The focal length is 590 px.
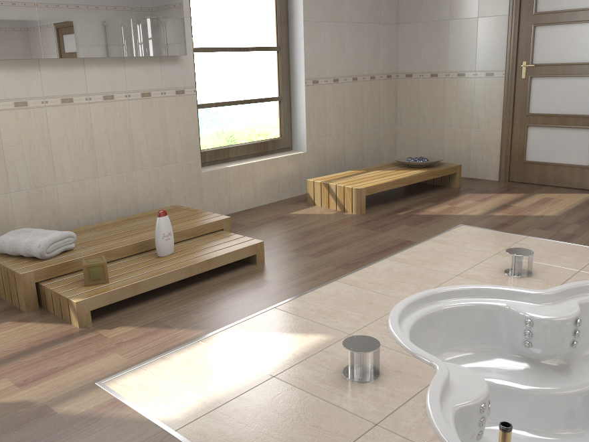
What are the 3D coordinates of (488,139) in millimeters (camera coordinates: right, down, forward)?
(1931, -811, 5984)

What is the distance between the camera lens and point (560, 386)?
3.00m

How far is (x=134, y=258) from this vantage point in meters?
3.49

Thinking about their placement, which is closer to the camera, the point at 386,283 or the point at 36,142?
the point at 386,283

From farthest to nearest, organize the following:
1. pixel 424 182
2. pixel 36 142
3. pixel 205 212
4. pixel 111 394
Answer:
pixel 424 182 > pixel 205 212 > pixel 36 142 > pixel 111 394

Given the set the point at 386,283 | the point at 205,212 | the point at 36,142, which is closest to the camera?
the point at 386,283

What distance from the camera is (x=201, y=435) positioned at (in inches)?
79.5

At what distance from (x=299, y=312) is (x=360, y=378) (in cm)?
71

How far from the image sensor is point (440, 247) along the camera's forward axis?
397 cm

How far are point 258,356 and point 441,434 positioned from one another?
0.88 m

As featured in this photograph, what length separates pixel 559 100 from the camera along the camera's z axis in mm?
5486

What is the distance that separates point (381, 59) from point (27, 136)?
384 cm

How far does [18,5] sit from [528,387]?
3525 millimetres

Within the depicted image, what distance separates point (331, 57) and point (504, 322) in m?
3.36

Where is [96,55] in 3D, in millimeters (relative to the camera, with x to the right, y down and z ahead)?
(-1296, -1077, 3846)

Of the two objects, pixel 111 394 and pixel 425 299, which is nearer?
pixel 111 394

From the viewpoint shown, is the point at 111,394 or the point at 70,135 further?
the point at 70,135

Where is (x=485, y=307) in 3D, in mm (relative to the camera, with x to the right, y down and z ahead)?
(1015, 457, 3182)

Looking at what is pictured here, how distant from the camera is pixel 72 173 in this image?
12.9 ft

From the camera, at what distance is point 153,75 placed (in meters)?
4.28

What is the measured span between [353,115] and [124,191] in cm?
272

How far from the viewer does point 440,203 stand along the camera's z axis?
5167mm

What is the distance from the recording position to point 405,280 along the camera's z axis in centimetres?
339
